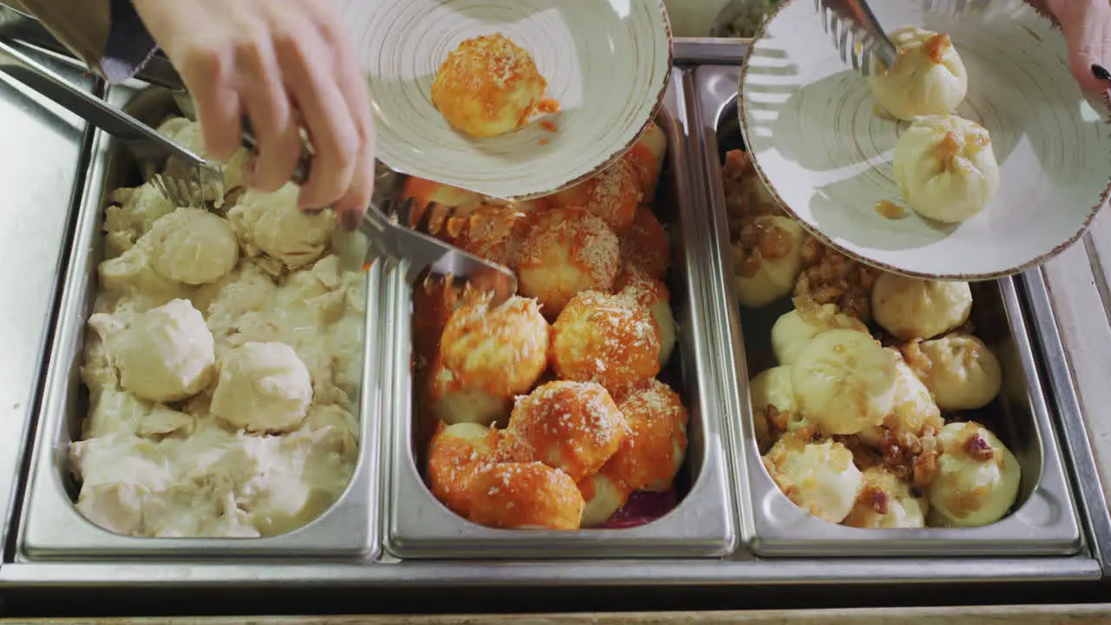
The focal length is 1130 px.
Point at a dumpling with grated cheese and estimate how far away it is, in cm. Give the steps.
Location: (566, 428)
Edges: (506, 430), (626, 426)
Apparent size = √((626 − 506)² + (430 − 426)²) = 120 px
Actual size ≈ 6.0 cm
Distance from the camera = focal length × actual size / apparent size = 1130 × 6.0 / 120 = 56.5 cm
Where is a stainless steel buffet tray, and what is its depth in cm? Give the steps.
Location: (1004, 416)
Edges: (694, 72), (1024, 553)
Apparent size = √((1024 − 694)² + (553 − 72)²) = 583 px
Actual size ≈ 30.3 cm
Distance from the camera = focal length × actual size / apparent size = 1130 × 30.3 / 583 = 58.7 cm
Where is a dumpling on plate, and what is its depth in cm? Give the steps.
Location: (488, 87)
Edges: (432, 100), (542, 75)
Apparent size = √((542 − 432)² + (100 − 75)²) = 113 px
Actual size ≈ 5.8 cm
Distance from the camera = focal length × actual size / apparent size = 1130 × 5.8 / 113 = 58.0 cm
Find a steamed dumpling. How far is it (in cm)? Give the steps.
Location: (945, 168)
Edges: (917, 118), (973, 214)
Apparent size = √((973 − 917)² + (214 − 118)²) = 111 px
Actual size ≈ 5.8 cm
Distance from the camera = focal length × actual size / apparent size = 1130 × 5.8 / 111 = 59.0 cm
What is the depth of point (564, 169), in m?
0.583
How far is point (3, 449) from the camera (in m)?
0.547
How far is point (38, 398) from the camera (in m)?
0.566
